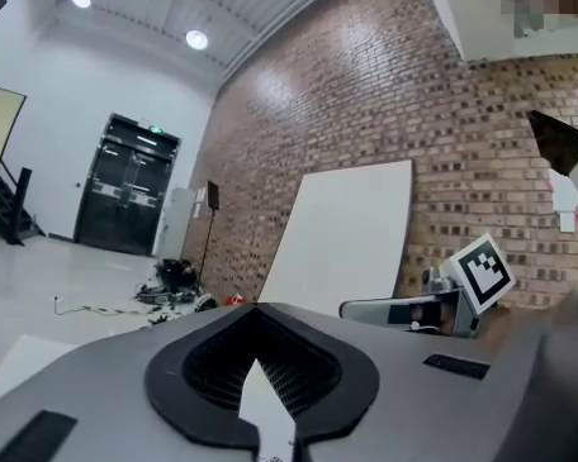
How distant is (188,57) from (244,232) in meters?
5.554

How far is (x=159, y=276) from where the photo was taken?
2884mm

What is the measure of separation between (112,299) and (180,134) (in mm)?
4346

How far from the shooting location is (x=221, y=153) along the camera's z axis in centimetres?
330.8

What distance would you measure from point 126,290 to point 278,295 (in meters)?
2.241

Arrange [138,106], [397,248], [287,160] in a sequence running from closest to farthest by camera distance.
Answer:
[397,248] → [287,160] → [138,106]

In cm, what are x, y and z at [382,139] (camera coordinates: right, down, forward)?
(70.4, -64.6, 128.5)

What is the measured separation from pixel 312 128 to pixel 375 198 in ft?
3.512

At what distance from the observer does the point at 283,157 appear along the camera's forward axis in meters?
2.022

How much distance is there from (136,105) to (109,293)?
14.611 ft

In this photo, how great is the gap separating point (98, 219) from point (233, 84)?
4708mm

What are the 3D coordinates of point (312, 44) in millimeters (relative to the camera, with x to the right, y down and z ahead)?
(448, -2533, 1974)

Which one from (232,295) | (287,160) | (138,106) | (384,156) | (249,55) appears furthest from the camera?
(249,55)

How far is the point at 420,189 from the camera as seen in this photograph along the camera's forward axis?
1.087 m

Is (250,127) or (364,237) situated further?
(250,127)

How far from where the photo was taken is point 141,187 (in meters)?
3.741

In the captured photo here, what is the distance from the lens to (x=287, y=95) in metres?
2.175

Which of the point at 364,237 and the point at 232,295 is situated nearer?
the point at 364,237

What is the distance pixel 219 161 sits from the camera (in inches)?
129.43

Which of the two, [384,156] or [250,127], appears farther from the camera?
[250,127]

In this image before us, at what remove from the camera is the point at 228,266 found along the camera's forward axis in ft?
7.809

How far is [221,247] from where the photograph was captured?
2.610 meters

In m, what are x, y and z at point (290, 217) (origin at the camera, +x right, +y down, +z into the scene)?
(0.018, -0.115, 1.595)
